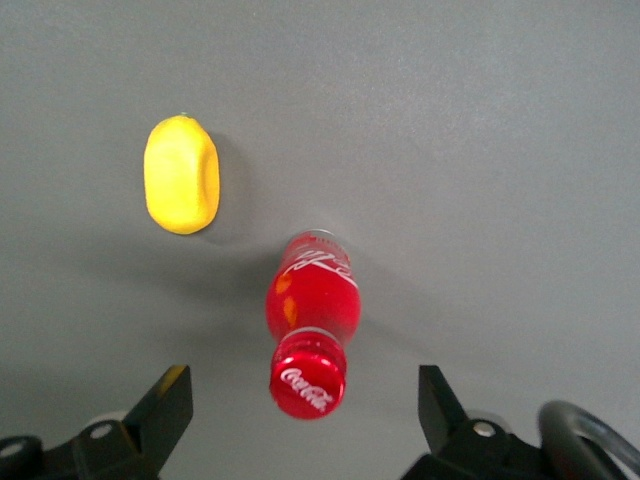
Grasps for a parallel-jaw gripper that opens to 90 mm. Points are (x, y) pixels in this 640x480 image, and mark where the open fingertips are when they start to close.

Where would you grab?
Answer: [[177, 111], [193, 238]]

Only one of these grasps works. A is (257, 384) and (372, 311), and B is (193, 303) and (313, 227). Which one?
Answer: A

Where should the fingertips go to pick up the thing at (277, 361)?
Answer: [[246, 342], [368, 342]]

